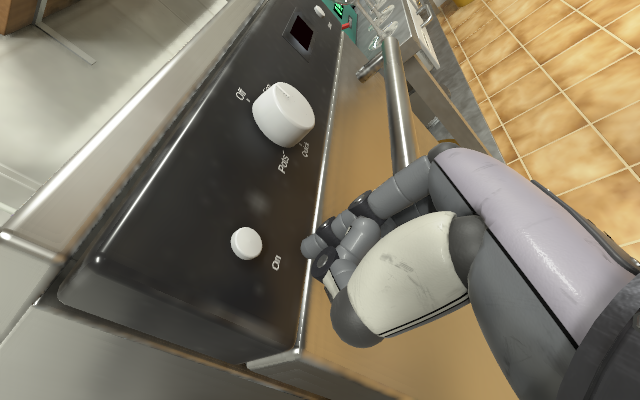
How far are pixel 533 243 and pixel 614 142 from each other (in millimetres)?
1398

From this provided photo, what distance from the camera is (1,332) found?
16.8 centimetres

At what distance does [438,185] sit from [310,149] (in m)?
0.15

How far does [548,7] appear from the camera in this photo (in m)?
1.69

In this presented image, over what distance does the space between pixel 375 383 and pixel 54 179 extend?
0.19 metres

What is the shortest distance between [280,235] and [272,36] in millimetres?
195

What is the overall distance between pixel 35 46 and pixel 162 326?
886mm

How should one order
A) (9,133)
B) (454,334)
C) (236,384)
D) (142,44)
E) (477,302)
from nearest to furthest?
(477,302), (236,384), (454,334), (9,133), (142,44)

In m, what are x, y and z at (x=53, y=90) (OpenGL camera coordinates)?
(-0.579, 0.238, -0.688)

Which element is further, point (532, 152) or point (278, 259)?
point (532, 152)

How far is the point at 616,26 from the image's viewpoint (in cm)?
131.6

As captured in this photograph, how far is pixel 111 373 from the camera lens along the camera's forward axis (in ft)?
0.69

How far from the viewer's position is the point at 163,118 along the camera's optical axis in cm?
16.3

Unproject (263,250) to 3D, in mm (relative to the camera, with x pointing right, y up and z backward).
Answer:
(-29, -26, -163)

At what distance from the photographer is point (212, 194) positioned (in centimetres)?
15.6

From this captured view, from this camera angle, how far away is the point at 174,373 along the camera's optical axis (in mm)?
194

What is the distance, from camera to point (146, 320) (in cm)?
13.9

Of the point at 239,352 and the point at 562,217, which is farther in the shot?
the point at 239,352

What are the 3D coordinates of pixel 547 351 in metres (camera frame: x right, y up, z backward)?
(0.037, -0.025, -0.052)

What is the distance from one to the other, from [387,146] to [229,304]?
0.29 m

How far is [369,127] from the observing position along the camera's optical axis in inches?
14.31

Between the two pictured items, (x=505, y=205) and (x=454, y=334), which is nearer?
(x=505, y=205)

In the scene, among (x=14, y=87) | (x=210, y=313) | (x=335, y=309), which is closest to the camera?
(x=335, y=309)
